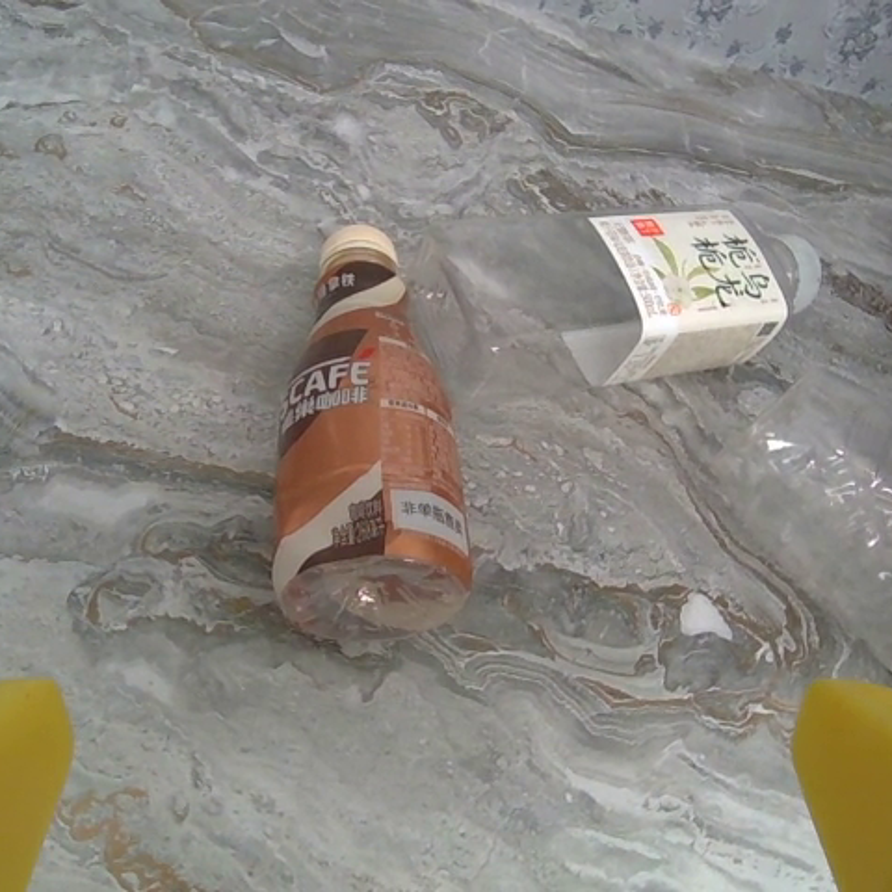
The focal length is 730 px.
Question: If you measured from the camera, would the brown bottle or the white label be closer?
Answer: The brown bottle

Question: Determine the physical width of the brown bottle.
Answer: 56 mm

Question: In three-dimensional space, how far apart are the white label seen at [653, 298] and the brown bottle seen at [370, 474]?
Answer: 150 mm

